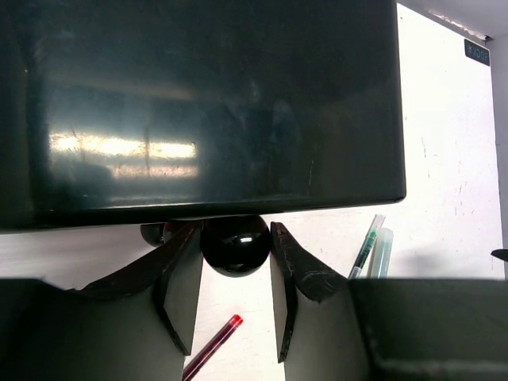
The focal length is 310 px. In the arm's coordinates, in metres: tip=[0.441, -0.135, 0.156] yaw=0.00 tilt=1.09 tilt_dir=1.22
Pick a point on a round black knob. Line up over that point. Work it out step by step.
Round black knob: pixel (235, 242)
Spot straight below the gripper: (236, 228)
Gap right in the picture ≈ -0.011 m
Gap up in the picture ≈ -0.005 m
Picture right, in the arm's axes = (cos(yaw), sin(yaw)) = (cos(0.00), sin(0.00)) = (1.000, 0.000)
Picture up, in the arm's axes = (-sin(yaw), cos(yaw)) = (0.000, 1.000)
Move = gap right * picture right + gap up * picture up = -0.011 * (1.000, 0.000) + (-0.005) * (0.000, 1.000) = (-0.011, -0.005) m
Goal = tip + move = (0.441, -0.135) + (-0.011, -0.005) = (0.430, -0.140) m
Distance to move = sqrt((-0.011)^2 + (-0.005)^2) = 0.012 m
Lined up already (within 0.02 m)? 0.012 < 0.02, so yes
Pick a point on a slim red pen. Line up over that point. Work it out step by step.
Slim red pen: pixel (226, 331)
Spot straight below the gripper: (236, 228)
Gap right in the picture ≈ 0.074 m (measured in the arm's xy plane; from this camera angle, the point appears left of the landing spot)
Gap up in the picture ≈ -0.100 m
Picture right, in the arm's axes = (cos(yaw), sin(yaw)) = (cos(0.00), sin(0.00)) = (1.000, 0.000)
Picture up, in the arm's axes = (-sin(yaw), cos(yaw)) = (0.000, 1.000)
Move = gap right * picture right + gap up * picture up = 0.074 * (1.000, 0.000) + (-0.100) * (0.000, 1.000) = (0.074, -0.100) m
Goal = tip + move = (0.441, -0.135) + (0.074, -0.100) = (0.515, -0.235) m
Distance to move = sqrt(0.074^2 + (-0.100)^2) = 0.124 m
Lined up already (within 0.02 m)? 0.124 >= 0.02, so no
